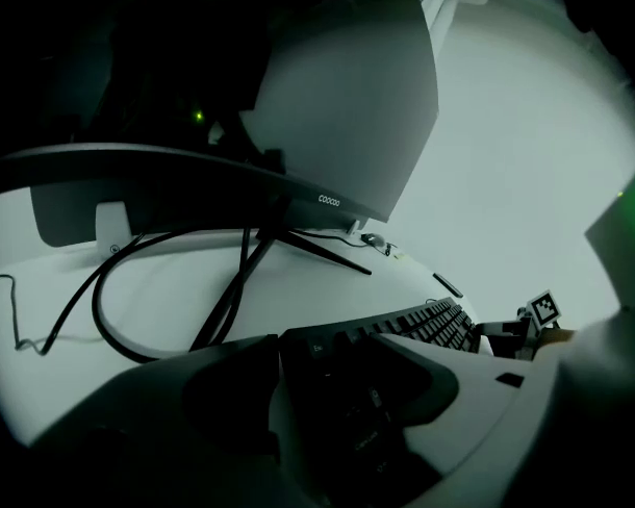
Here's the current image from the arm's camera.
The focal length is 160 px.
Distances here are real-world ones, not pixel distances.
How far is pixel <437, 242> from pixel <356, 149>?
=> They're about 74 cm apart.
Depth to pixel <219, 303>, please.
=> That's 12 cm.
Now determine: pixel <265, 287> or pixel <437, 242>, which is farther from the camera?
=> Pixel <437, 242> is the more distant one.
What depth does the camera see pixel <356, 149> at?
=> Close to 16 cm.
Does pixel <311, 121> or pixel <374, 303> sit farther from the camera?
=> I'd go with pixel <374, 303>.
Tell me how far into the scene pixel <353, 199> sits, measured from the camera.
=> 22 cm or so.
